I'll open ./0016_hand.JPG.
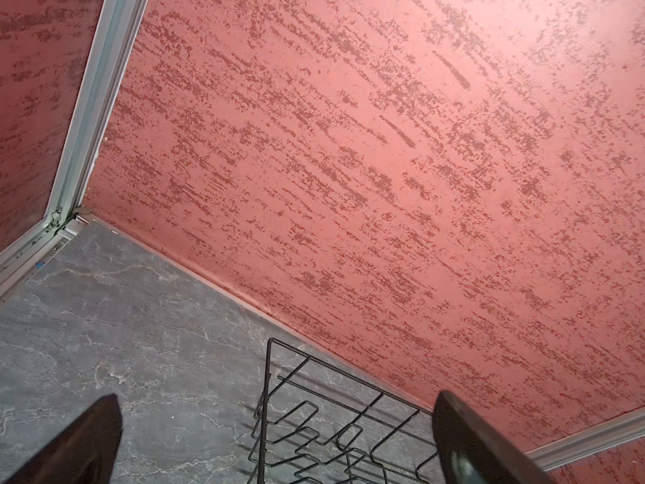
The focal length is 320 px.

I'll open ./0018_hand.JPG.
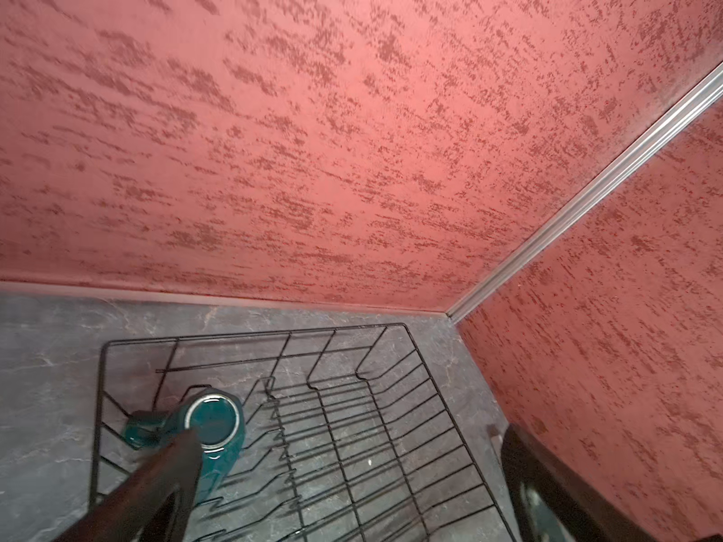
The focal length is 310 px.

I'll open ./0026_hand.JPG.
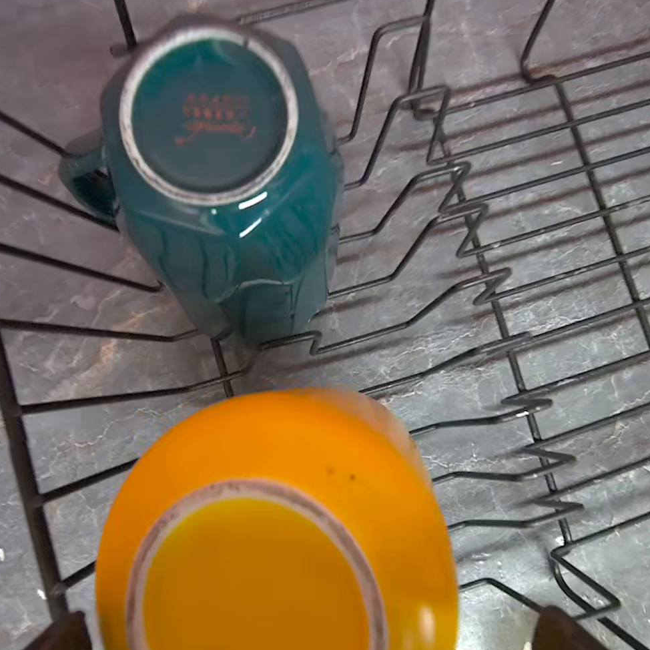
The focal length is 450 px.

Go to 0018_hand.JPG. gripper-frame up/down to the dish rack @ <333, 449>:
36 centimeters down
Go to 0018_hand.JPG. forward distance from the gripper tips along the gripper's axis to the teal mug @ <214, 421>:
13 centimeters
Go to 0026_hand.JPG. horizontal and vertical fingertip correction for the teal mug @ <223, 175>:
2 centimeters left / 8 centimeters up
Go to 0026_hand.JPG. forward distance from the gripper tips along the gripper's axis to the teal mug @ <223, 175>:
6 centimeters
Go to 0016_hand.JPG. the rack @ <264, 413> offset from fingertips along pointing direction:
16 centimeters
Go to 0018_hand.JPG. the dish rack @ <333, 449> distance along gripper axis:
24 centimeters
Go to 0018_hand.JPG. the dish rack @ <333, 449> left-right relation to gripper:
left
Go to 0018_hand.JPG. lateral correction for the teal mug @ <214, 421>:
13 centimeters left
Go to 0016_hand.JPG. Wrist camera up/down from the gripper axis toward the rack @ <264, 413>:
down
